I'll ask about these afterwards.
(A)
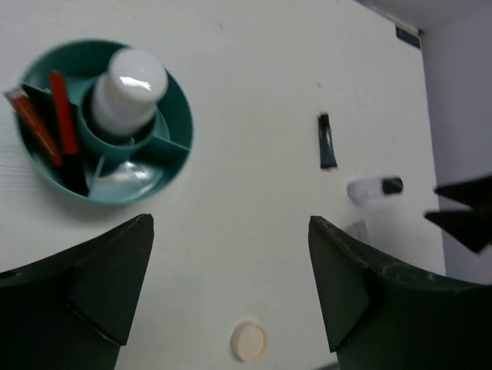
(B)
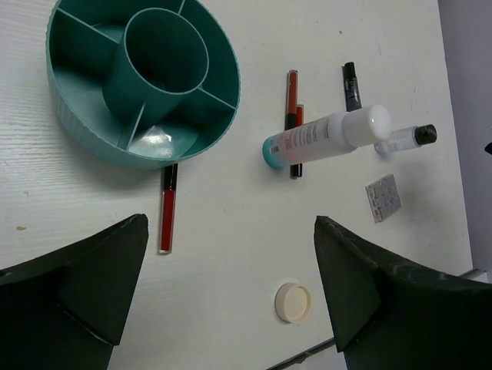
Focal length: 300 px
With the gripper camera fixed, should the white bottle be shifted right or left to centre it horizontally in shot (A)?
left

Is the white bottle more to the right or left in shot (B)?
right

